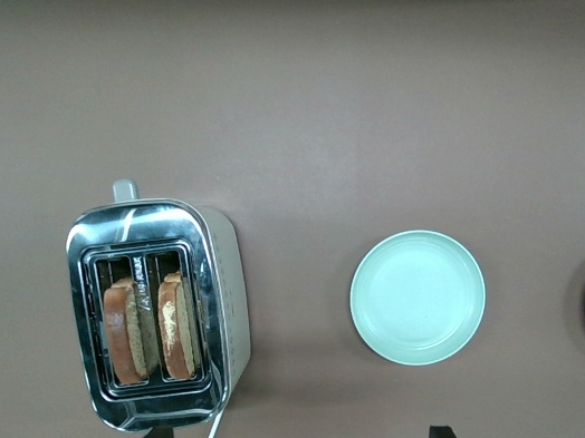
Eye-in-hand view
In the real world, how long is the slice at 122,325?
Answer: 10.3 centimeters end to end.
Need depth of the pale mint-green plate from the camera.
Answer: Close to 64.3 centimeters.
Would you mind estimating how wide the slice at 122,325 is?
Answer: About 3.5 centimeters, judging by the image.
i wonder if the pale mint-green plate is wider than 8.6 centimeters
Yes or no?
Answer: Yes
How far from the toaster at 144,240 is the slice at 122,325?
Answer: Close to 9.1 centimeters.
